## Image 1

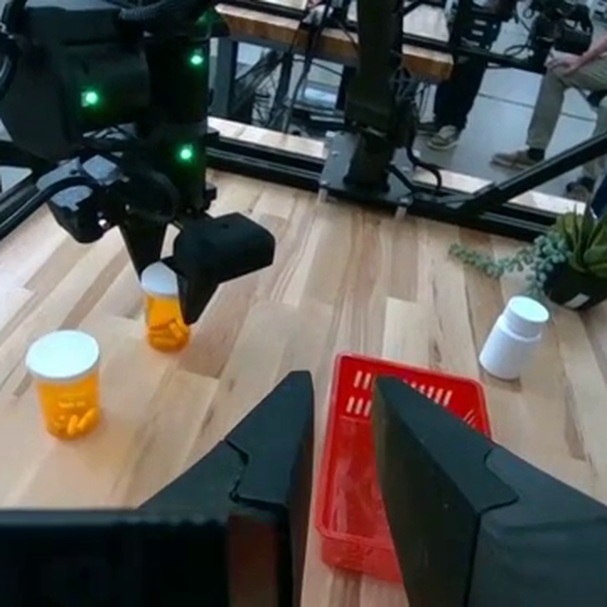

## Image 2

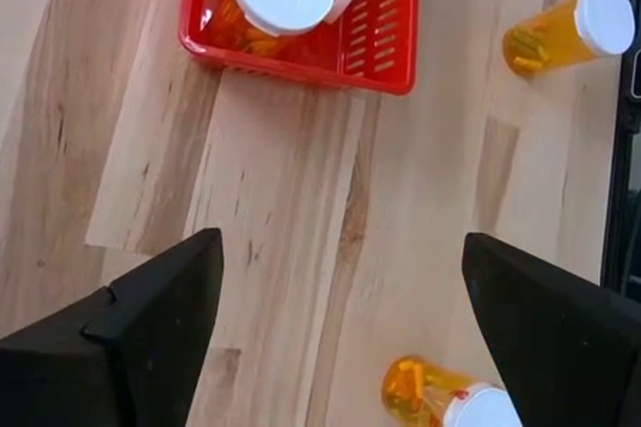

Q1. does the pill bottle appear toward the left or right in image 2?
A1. right

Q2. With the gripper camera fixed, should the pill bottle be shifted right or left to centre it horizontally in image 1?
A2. right

